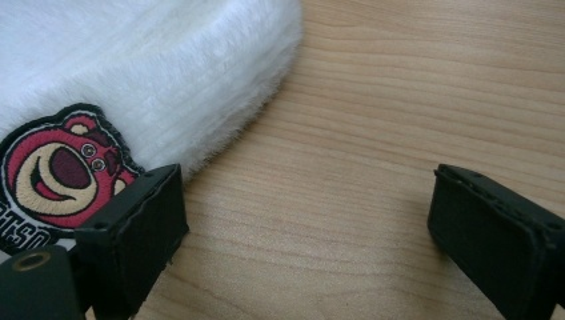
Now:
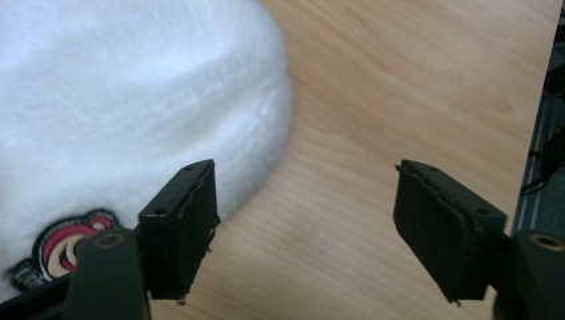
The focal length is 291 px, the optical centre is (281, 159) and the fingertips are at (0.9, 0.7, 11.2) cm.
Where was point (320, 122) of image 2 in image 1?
[335, 19]
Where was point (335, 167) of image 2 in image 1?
[368, 55]
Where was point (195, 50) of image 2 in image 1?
out of view
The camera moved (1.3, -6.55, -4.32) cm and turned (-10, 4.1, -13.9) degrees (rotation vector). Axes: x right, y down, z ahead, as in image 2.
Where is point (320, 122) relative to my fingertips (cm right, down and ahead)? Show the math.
Match in image 1: (335, 19)
Lens distortion: small
With the camera's turn undone = (335, 19) rotated by (10, -4.1, 13.9) degrees = (359, -30)
Parallax in y = -30 - 122 = -152 px
Pixels from centre = -30 - 159 = -189 px
Depth = (focal length × move down - pixels from centre × move ahead) / parallax = (291 × (-6.55) - (-189) × (-4.32)) / (-152) = (-1906.05 - 816.48) / (-152) = -2722.53 / (-152) = 17.9 cm
Right of the camera = (x - centre x) × depth / focal length = (320 - 281) × 17.9 / 291 = 2.4 cm
Down from the camera = (y - centre y) × depth / focal length = (122 - 159) × 17.9 / 291 = -2.3 cm
Offset = (right, down, depth) - fingertips = (2.4, -2.3, 17.9) - (0.9, 0.7, 11.2) = (1.5, -3.0, 6.7) cm
Would closing now pinch that exact spot? no
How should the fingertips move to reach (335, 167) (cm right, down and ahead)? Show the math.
Match in image 1: (368, 55)
Lens distortion: small
With the camera's turn undone = (368, 55) rotated by (10, -4.1, 13.9) degrees = (381, 21)
Parallax in y = 21 - 167 = -146 px
Pixels from centre = 21 - 159 = -138 px
Depth = (focal length × move down - pixels from centre × move ahead) / parallax = (291 × (-6.55) - (-138) × (-4.32)) / (-146) = (-1906.05 - 596.16) / (-146) = -2502.21 / (-146) = 17.1 cm
Right of the camera = (x - centre x) × depth / focal length = (335 - 281) × 17.1 / 291 = 3.2 cm
Down from the camera = (y - centre y) × depth / focal length = (167 - 159) × 17.1 / 291 = 0.5 cm
Offset = (right, down, depth) - fingertips = (3.2, 0.5, 17.1) - (0.9, 0.7, 11.2) = (2.3, -0.2, 5.9) cm
Would closing now pinch that exact spot? no
